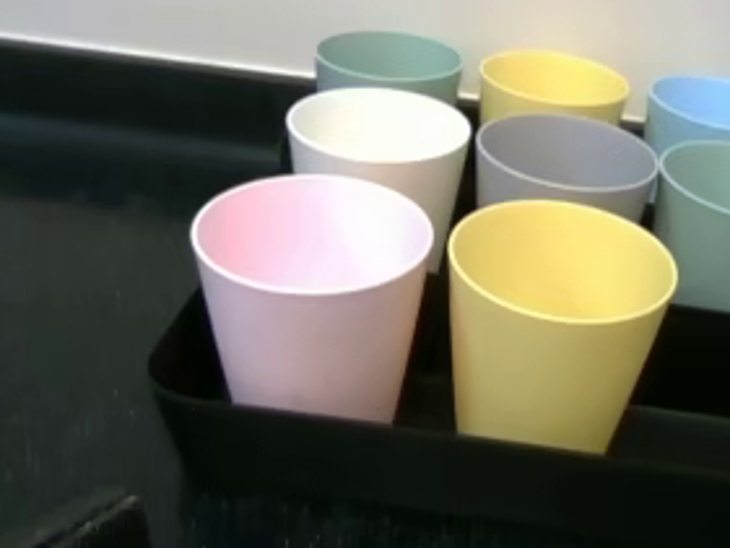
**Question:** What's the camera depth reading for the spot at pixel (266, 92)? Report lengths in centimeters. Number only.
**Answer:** 53.7

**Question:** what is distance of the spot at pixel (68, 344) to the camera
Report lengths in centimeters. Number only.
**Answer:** 37.8

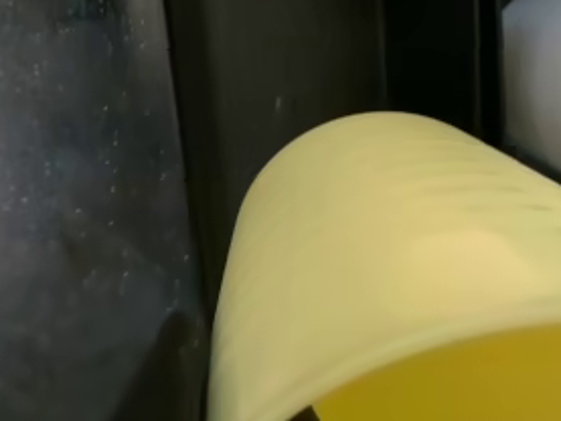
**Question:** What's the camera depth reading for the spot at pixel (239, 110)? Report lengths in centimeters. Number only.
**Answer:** 21.9

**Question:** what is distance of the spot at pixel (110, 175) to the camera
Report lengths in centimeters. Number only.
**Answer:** 21.0

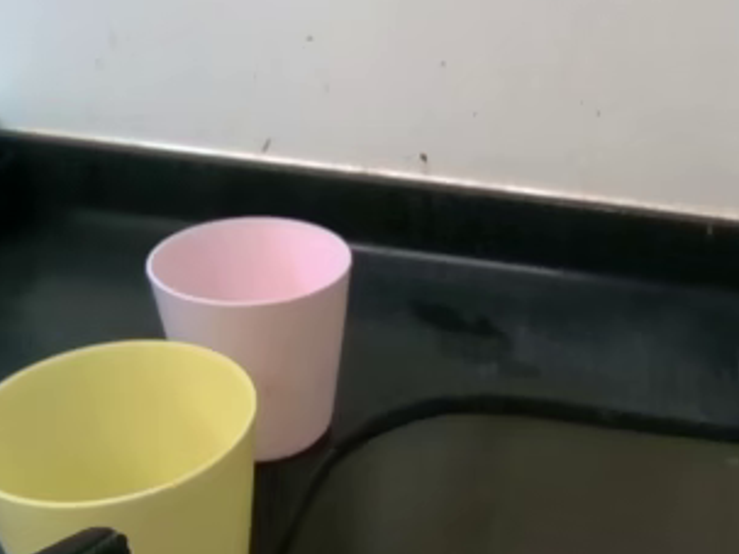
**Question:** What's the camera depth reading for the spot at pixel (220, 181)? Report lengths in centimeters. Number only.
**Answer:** 52.6

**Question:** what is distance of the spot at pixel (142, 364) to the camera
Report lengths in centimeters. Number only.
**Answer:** 27.8

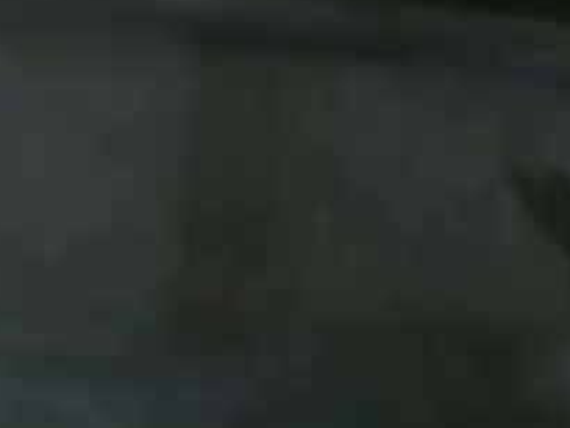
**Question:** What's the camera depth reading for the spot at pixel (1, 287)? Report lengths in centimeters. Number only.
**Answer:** 25.8

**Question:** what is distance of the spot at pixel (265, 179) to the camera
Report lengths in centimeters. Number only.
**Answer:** 28.8

